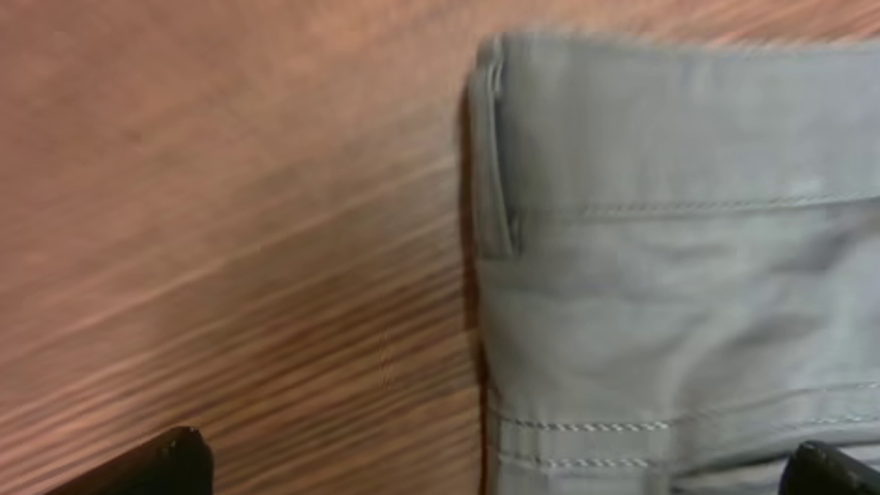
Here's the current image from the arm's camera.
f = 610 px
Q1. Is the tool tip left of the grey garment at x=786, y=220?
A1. yep

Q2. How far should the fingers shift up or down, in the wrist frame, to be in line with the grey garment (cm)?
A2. 0.9 centimetres up

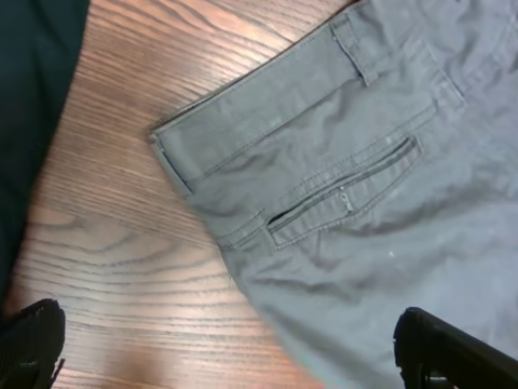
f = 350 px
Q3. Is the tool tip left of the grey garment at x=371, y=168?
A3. yep

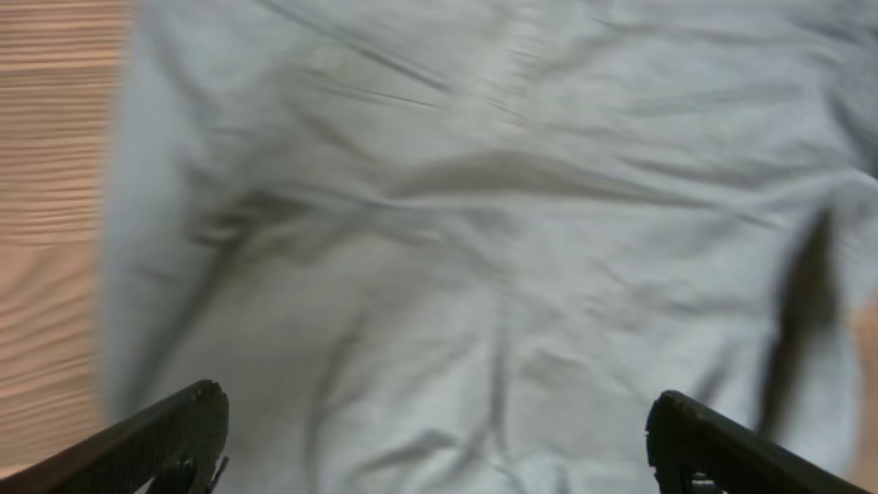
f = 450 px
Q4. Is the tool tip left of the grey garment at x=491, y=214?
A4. yep

